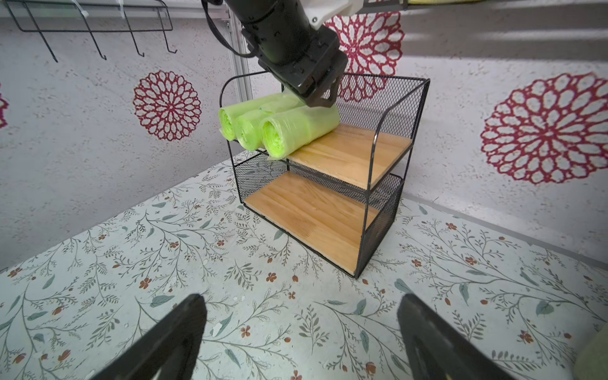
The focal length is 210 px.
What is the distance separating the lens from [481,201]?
1.501 feet

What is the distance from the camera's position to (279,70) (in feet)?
0.770

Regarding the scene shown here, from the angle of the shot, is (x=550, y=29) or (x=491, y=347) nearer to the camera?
(x=491, y=347)

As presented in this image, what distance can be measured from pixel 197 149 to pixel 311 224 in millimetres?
482

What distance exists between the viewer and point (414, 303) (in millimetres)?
85

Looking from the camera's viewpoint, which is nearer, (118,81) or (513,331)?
(513,331)

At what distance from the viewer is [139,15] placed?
1.522 ft

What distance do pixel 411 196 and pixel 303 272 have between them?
0.342 meters

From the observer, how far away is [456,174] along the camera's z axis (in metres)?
0.464

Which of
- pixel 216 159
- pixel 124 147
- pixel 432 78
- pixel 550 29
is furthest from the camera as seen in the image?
pixel 216 159

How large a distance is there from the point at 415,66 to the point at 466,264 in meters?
0.358

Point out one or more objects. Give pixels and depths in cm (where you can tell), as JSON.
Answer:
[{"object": "shelf", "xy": [382, 211]}, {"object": "table", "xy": [164, 246], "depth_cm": 41.5}]

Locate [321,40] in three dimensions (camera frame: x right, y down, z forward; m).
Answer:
(0.021, -0.140, 0.219)

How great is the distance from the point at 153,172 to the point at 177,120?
156mm

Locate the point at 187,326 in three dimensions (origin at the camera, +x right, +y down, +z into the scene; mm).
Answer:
(-44, 51, 82)

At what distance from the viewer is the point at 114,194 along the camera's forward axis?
551 mm

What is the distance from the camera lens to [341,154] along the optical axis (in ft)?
1.047

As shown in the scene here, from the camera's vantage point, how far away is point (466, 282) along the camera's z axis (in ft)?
1.089
